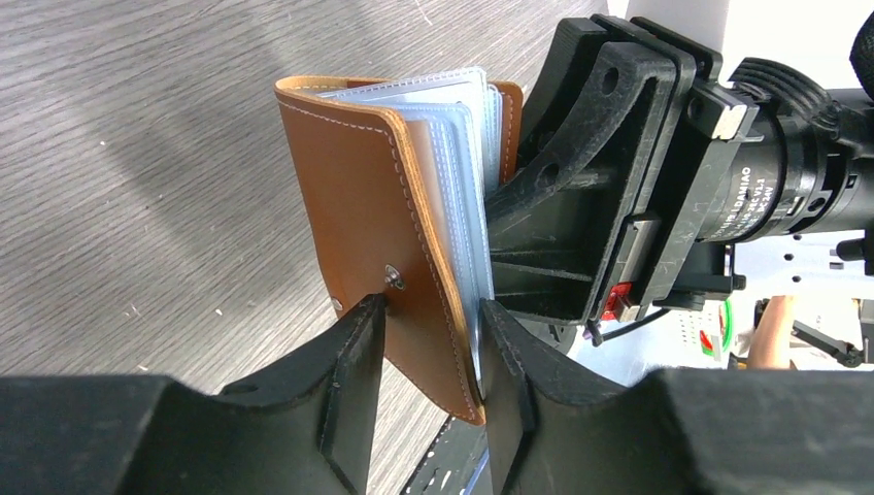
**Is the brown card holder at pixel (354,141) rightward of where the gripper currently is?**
No

